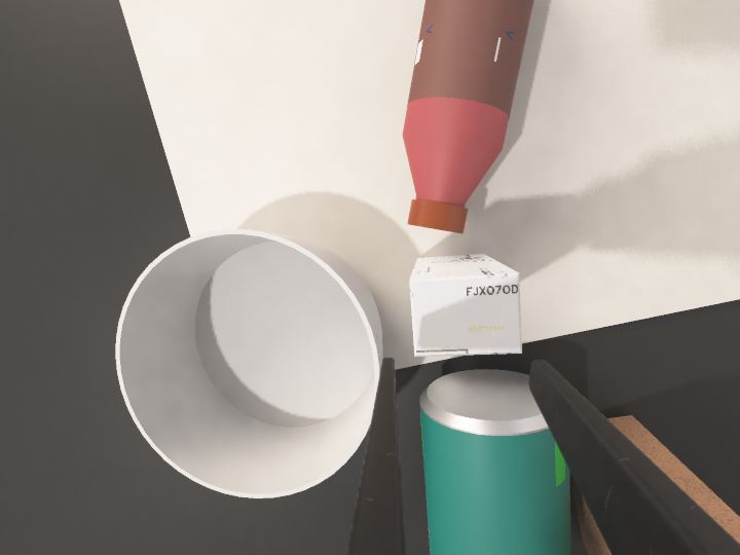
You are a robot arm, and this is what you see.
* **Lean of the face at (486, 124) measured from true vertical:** 57°
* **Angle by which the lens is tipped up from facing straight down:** 11°
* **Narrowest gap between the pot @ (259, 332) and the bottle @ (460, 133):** 4.0 cm
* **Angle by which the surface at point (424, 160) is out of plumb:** 49°
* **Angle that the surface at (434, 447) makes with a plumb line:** 34°
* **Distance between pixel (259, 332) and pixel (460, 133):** 17.1 cm
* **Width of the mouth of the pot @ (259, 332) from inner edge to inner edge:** 13.4 cm
